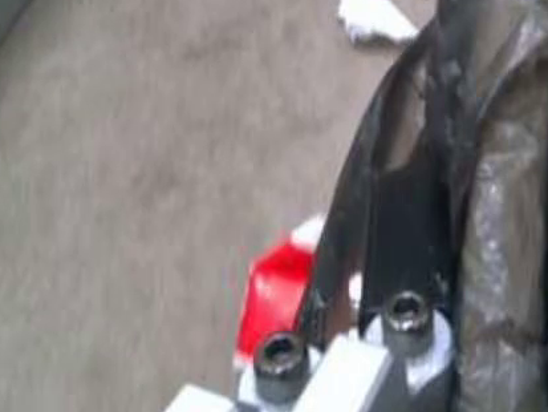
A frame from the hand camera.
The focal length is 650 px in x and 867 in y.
> Distance from point (207, 67) to point (236, 33) (metres)?
0.053 m
> Distance from point (231, 16) to point (335, 124) (metres)?
0.190 m
> Distance from point (163, 73) to point (105, 201) (metres)?
0.149 m
> what is distance of point (207, 67) to the camera
Measure in metres.
0.744 m
> Can you tell if point (236, 33) is closer to the camera than point (105, 201)? Yes or no?
No
